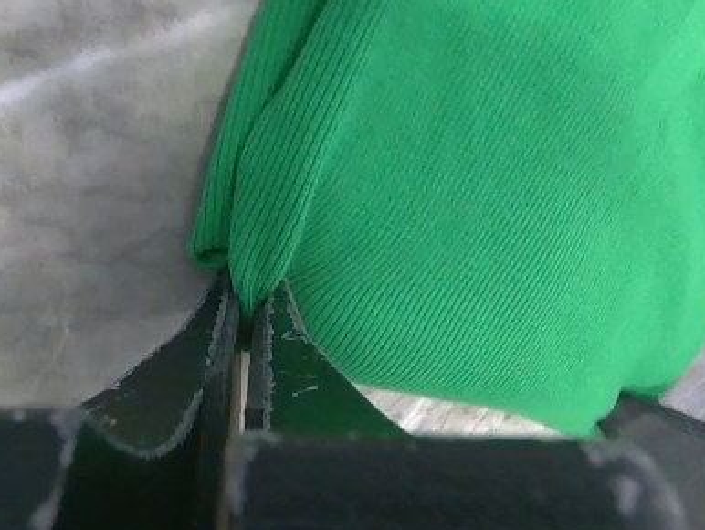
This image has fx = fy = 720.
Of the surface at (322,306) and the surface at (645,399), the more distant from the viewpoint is the surface at (645,399).
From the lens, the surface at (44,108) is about four inches away.
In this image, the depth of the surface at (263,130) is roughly five inches.
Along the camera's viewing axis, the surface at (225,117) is five inches out.
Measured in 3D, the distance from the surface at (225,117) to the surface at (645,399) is seven inches.
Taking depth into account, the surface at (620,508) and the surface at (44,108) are four inches apart.
